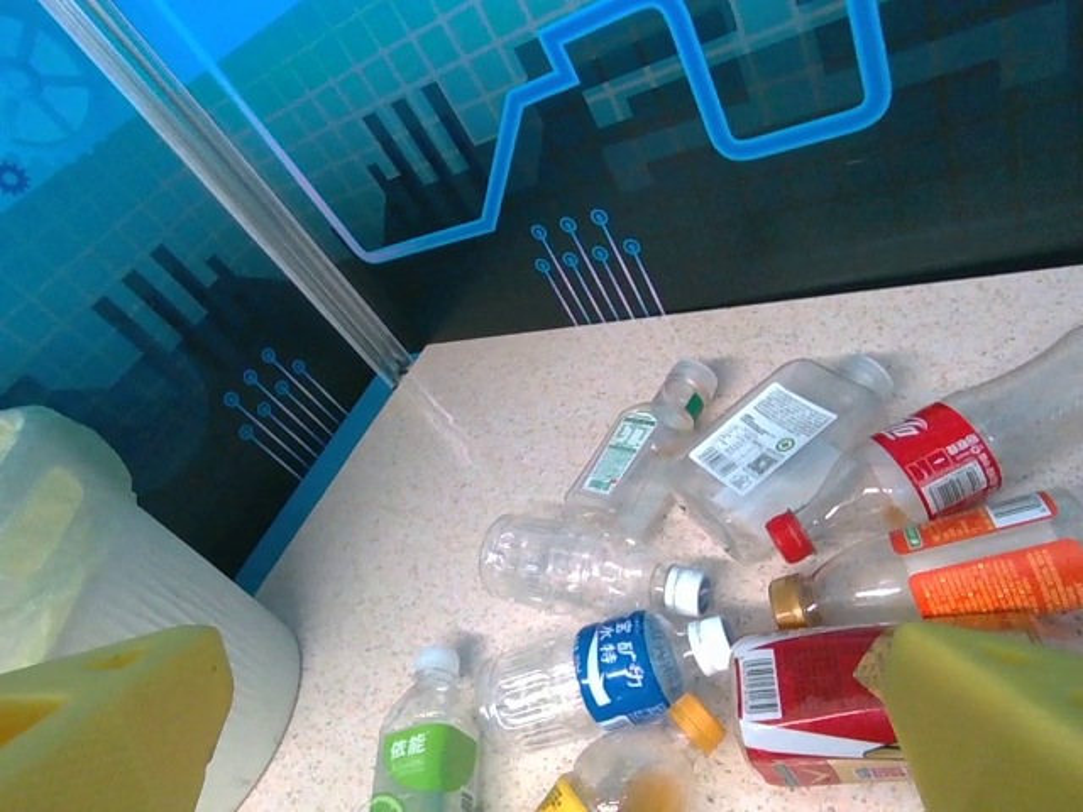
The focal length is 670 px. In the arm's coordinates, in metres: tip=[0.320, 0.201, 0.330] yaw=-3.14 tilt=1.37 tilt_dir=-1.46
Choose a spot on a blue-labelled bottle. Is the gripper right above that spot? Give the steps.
Blue-labelled bottle: pixel (615, 675)
Spot straight below the gripper: below the image
Offset right in the image ≈ -0.095 m
Offset up in the image ≈ 0.144 m
Image right, in the arm's axes = (cos(yaw), sin(yaw)) = (cos(-3.14), sin(-3.14)) = (-1.000, -0.002)
Image up, in the arm's axes = (-sin(yaw), cos(yaw)) = (0.002, -1.000)
Move = offset right × image right + offset up × image up = -0.095 × (-1.000, -0.002) + 0.144 × (0.002, -1.000) = (0.095, -0.144) m
New position = tip + move = (0.320, 0.201) + (0.095, -0.144) = (0.415, 0.057) m
Distance to move = √(0.095² + (-0.144)²) = 0.173 m
Lined up (within 0.02 m)? 0.173 ≥ 0.02, so no
